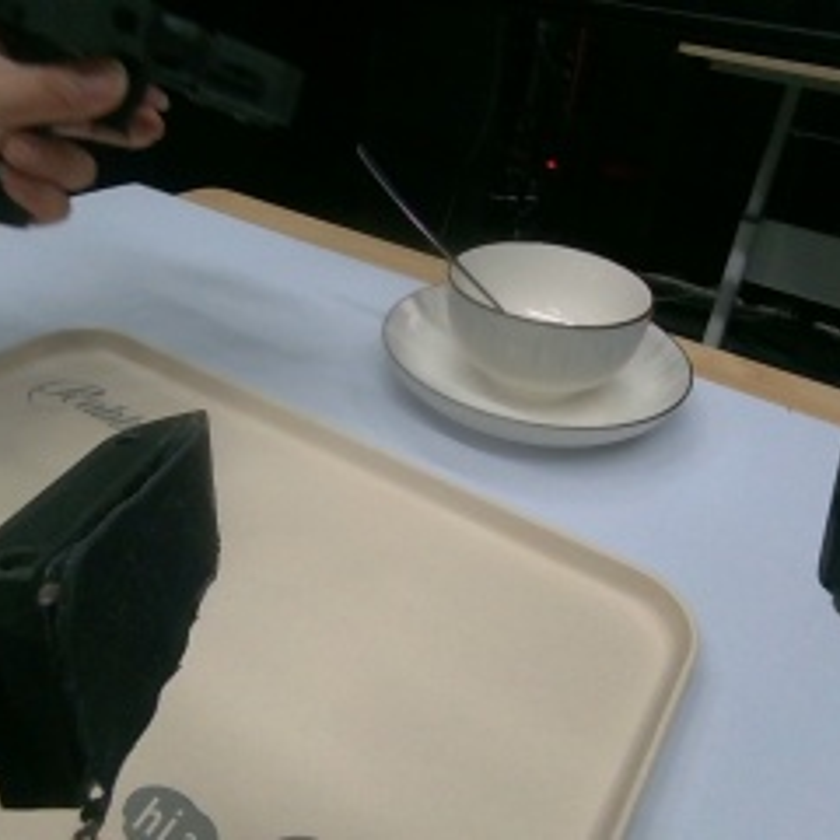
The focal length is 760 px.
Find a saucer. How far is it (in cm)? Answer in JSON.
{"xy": [596, 418], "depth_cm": 42.2}
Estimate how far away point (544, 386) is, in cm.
40.5
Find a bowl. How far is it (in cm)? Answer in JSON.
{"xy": [554, 341], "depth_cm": 38.2}
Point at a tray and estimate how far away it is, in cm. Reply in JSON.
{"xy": [425, 687], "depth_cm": 27.4}
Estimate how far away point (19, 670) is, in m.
0.065
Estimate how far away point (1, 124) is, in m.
0.308
